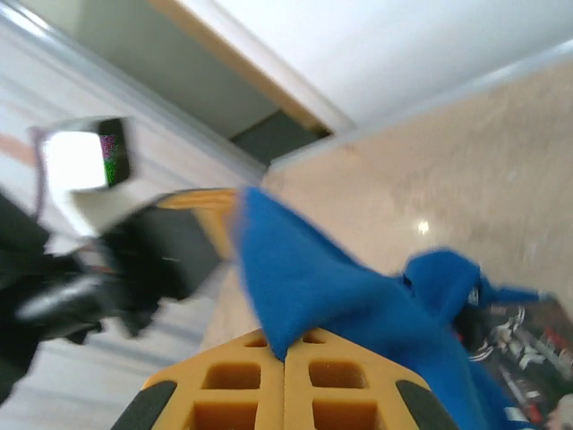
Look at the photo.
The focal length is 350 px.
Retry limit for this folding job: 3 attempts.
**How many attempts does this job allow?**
3 attempts

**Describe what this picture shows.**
A yellow gripper in the foreground holds blue fabric with a dark printed design over a beige surface, while another blurry black and yellow gripper device is at the left.

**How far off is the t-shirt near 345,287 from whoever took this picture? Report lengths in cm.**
about 9 cm

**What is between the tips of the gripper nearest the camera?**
Part of the blue fabric

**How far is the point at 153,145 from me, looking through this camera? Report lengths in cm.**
about 86 cm

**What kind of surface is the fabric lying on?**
It is lying on a smooth, shiny beige surface.

